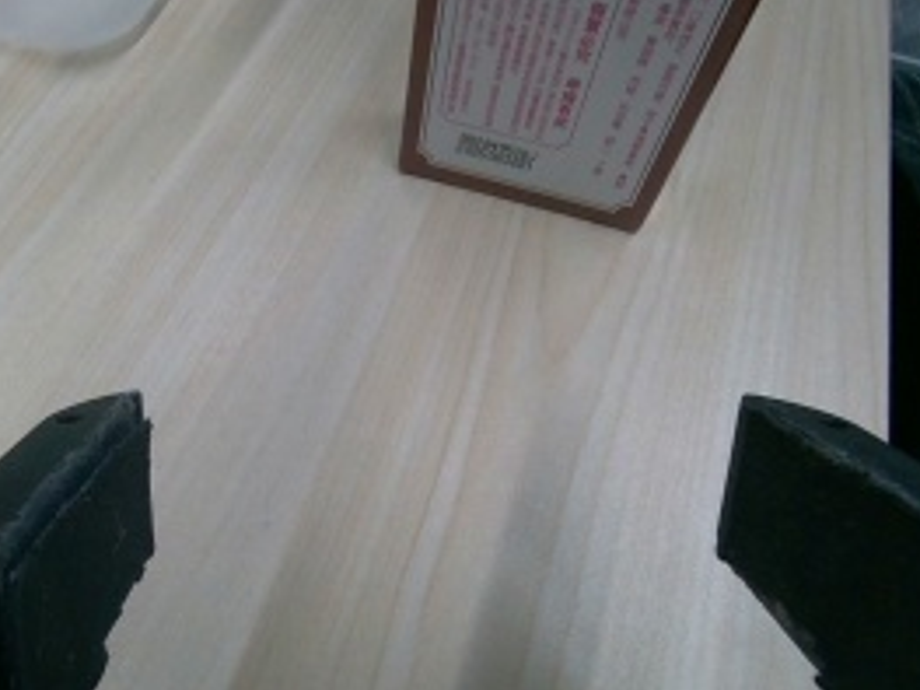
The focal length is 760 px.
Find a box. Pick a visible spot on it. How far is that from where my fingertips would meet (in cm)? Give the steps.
Where the fingertips would meet: at (435, 439), depth ≈ 11.4 cm
Box: at (568, 57), depth ≈ 14.9 cm
Forward = object depth - fingertip depth = 14.9 - 11.4 = 3.5 cm
Right of the fingertips ≈ 2.9 cm
Down from the fingertips ≈ -7.3 cm
Distance = √(forward² + right² + down²) = √(3.5² + 2.9² + (-7.3)²) = 8.6 cm
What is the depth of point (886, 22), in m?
0.22
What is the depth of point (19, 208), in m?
0.17
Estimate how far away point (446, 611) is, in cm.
13.5
